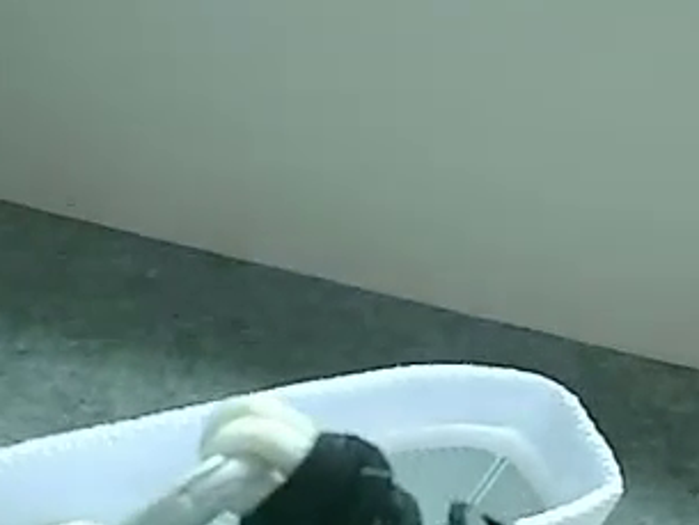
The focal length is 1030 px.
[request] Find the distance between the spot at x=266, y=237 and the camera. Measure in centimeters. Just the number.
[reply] 56.0
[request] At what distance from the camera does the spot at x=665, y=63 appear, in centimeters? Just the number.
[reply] 45.4
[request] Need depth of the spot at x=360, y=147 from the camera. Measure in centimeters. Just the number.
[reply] 51.8
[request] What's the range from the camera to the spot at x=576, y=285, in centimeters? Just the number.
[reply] 51.7
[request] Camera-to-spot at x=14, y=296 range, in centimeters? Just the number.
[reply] 57.4
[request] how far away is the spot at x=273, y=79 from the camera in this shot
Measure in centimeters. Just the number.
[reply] 51.5
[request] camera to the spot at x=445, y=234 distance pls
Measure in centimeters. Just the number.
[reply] 52.6
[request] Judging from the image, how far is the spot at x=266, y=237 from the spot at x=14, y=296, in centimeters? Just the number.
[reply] 13.8
